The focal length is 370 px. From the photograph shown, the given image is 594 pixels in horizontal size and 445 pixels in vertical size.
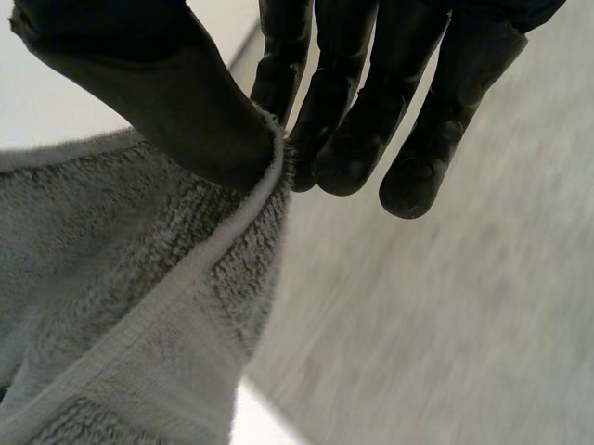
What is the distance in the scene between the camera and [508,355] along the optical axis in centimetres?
52.0

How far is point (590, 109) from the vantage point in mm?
553

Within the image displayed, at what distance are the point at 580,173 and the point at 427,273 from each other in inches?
10.51

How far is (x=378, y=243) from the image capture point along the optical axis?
2.134 feet

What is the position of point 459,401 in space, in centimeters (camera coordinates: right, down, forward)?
(24.4, 26.9, 53.3)

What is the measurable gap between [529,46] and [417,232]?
1.222ft

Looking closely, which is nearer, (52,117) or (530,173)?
(530,173)

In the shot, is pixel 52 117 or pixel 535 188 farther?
pixel 52 117

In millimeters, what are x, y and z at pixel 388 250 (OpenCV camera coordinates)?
(165, 55, 639)

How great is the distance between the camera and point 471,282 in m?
0.57

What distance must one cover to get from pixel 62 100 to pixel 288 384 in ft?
2.38

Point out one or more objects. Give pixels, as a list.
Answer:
- towel [140, 307]

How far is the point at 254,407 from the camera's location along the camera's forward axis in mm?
644

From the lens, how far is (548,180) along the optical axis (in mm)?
553

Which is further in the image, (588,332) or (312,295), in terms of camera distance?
(312,295)

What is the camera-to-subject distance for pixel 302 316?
2.235 feet

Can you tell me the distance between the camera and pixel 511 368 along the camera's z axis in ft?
1.69

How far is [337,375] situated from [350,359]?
37mm
